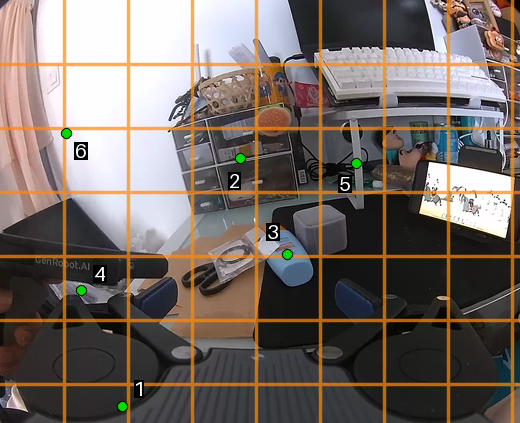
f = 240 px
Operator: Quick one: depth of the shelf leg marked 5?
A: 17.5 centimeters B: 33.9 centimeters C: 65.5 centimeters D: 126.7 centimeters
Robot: B
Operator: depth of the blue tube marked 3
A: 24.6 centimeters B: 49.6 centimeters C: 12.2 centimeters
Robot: A
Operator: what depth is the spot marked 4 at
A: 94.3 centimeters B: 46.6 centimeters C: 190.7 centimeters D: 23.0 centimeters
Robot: B
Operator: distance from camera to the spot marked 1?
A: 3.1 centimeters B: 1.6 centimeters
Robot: A
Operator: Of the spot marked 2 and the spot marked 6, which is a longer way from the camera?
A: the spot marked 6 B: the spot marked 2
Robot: A
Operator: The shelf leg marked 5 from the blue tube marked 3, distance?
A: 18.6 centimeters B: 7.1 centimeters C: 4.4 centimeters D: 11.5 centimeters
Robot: A
